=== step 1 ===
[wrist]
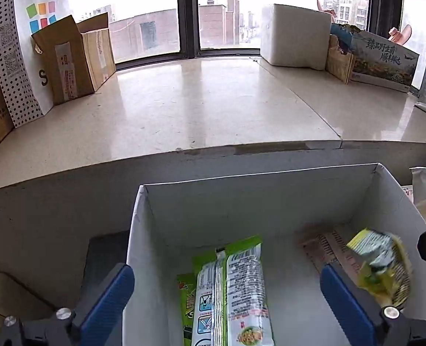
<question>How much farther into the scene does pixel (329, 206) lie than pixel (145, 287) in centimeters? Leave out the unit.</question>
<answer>9</answer>
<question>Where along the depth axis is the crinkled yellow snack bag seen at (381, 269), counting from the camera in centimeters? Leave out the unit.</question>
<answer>13</answer>
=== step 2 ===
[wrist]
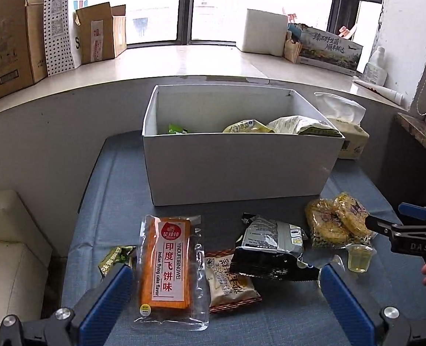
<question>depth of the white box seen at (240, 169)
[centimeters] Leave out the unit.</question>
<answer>31</answer>
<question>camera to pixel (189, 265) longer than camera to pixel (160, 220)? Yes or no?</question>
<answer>No</answer>
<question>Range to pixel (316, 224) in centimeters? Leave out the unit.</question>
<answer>29</answer>
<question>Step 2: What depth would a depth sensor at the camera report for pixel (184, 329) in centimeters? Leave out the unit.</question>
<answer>20</answer>
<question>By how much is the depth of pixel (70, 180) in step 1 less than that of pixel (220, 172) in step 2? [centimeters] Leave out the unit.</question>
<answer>7</answer>
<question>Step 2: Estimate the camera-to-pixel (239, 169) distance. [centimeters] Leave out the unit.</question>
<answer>31</answer>
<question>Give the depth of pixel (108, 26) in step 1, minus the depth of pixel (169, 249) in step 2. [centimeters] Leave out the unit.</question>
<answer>29</answer>
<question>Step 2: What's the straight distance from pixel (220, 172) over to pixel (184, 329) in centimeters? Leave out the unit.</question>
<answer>20</answer>
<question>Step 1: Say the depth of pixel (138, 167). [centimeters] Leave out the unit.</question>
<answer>25</answer>
